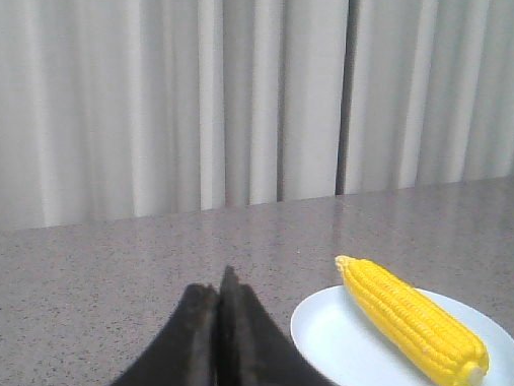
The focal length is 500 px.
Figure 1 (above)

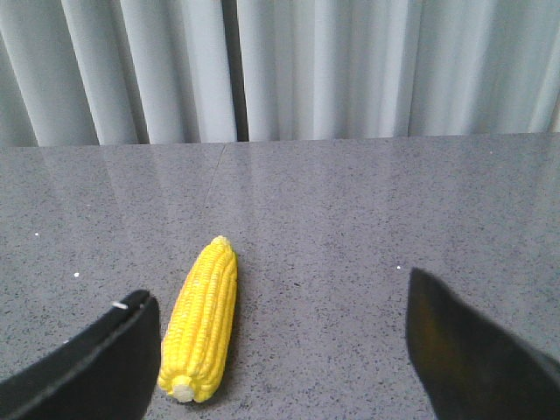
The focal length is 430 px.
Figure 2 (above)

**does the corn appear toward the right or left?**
Left

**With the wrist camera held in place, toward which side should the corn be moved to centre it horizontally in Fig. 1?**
Left

